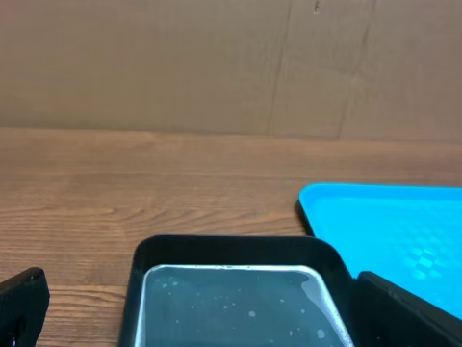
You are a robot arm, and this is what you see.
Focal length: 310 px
### How far is the light blue plate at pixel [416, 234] laterally from where the fingertips are?
a. left by 26 cm
b. right by 26 cm
b

### how far forward must the claw go to be level with the light blue plate
a. 154 cm
b. 44 cm
c. 23 cm
d. 82 cm
c

